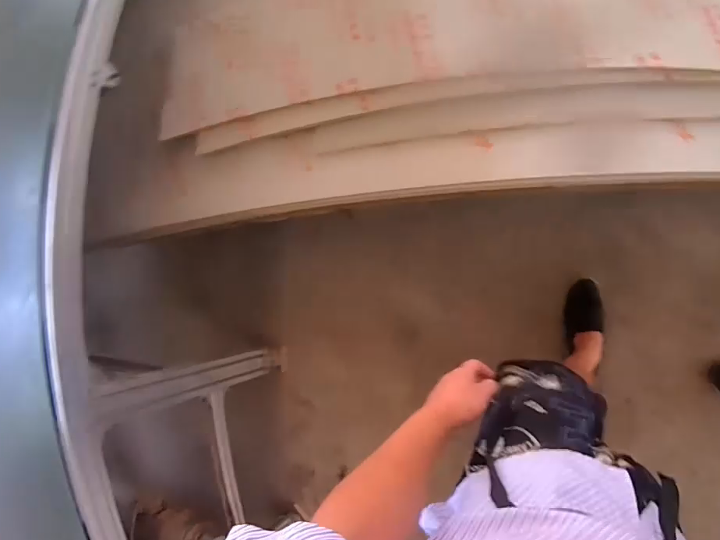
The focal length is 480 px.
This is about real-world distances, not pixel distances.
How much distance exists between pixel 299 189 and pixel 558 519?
90.1 cm

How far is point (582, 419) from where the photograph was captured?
58.5 cm

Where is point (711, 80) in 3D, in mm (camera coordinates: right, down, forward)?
(624, -377, 663)

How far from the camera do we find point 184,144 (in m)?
1.19

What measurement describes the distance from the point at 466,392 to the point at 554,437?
126mm

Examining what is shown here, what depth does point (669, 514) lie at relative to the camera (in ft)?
1.47

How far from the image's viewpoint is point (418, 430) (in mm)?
507

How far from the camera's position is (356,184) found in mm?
1042

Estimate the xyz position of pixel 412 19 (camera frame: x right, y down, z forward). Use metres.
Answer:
(0.076, -0.511, 0.887)

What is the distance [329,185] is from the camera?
1069 mm

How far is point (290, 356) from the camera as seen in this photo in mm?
1520

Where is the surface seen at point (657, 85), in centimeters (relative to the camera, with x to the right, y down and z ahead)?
(52.0, -35.5, 70.6)

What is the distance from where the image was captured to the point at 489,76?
33.01 inches

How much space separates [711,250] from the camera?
92.2 centimetres
